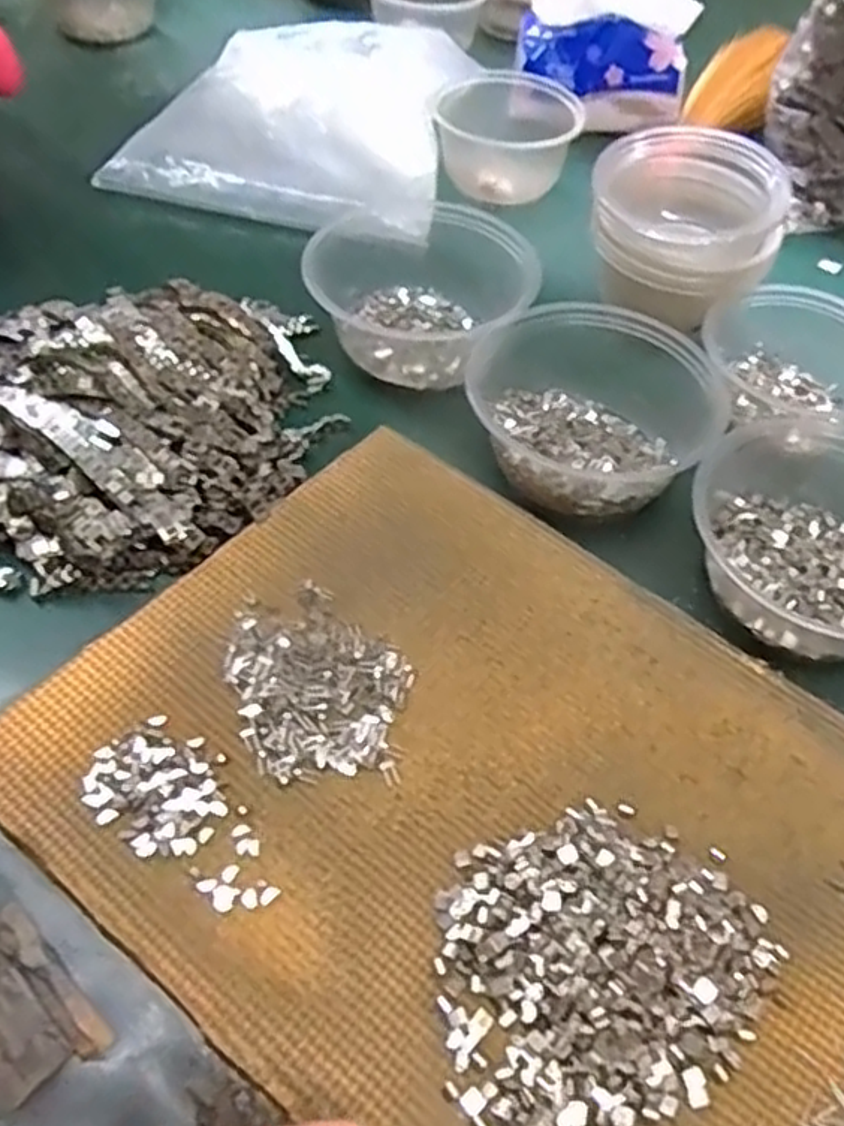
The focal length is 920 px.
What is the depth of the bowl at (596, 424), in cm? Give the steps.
Edges: (467, 400), (730, 400)
Real size ≈ 14.7 cm
Size in the image = 730 - 467 = 263 px
Distance from the camera = focal length × real size / size in the image = 920 × 14.7 / 263 = 51.4 cm
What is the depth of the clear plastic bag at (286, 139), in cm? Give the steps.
Edges: (102, 165), (424, 231)
Real size ≈ 25.7 cm
Size in the image = √((424 - 102)² + (231 - 165)²) = 329 px
Distance from the camera = focal length × real size / size in the image = 920 × 25.7 / 329 = 71.9 cm
